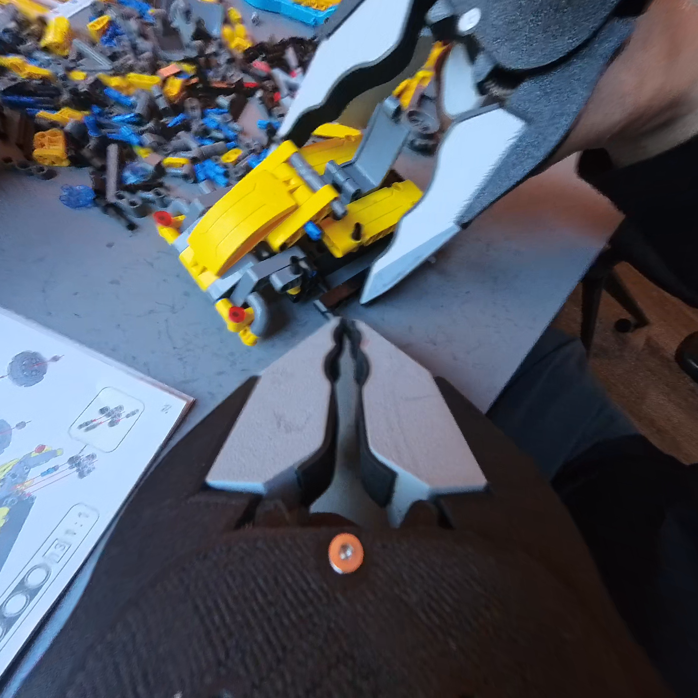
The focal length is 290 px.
Which is closer to where the photo was taken from, the open instruction booklet seen at 56,453 or the point at 188,44? Reply in plain English. The open instruction booklet seen at 56,453 is nearer the lens.
I'd like the distance from the camera to the model seen at 264,215. In millimetres, please. Roughly is fine. Reply in plain English. 133mm, roughly.
the point at 689,673 further from lens than the point at 549,394 No
please estimate depth for the point at 614,239
In millimetres, please. Roughly is fine. Reply in plain English. The depth is 756mm.
How far from the camera would you say the point at 178,425 is? In millimetres, please. Roughly is fine. Reply in plain English. 134mm.
Is it the point at 7,214 or the point at 237,19 that's closer to the camera? Reply in plain English. The point at 7,214, I think.
